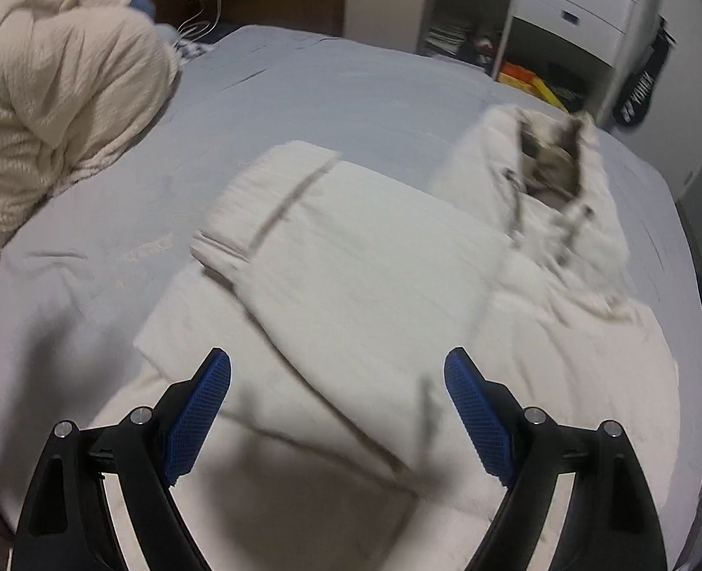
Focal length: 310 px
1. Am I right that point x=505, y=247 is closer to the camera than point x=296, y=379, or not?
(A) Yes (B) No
B
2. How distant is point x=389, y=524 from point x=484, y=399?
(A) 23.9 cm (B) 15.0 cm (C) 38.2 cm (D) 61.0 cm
B
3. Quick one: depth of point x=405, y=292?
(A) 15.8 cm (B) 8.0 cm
A
